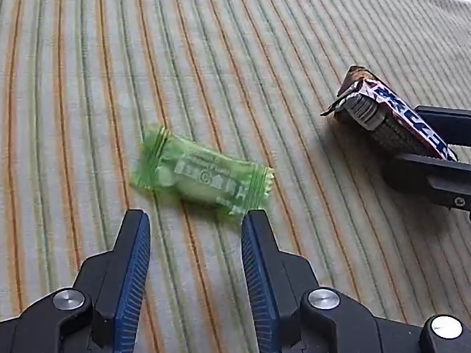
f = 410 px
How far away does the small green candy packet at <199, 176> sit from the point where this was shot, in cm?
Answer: 13.7 cm
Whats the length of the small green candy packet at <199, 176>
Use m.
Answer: 0.048 m
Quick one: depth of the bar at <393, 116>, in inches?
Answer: 6.3 in
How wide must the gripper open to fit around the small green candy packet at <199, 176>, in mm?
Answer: 20 mm
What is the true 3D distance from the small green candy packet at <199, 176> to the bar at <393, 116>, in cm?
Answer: 8.9 cm
